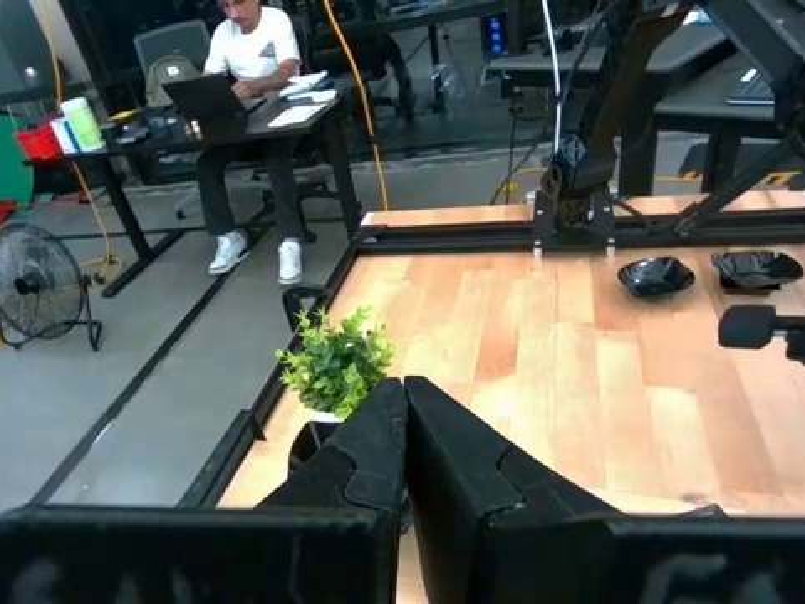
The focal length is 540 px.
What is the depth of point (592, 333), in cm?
65.9
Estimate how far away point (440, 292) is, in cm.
79.2
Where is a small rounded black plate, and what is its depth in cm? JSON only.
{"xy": [654, 277], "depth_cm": 68.1}
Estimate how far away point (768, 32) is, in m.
0.440
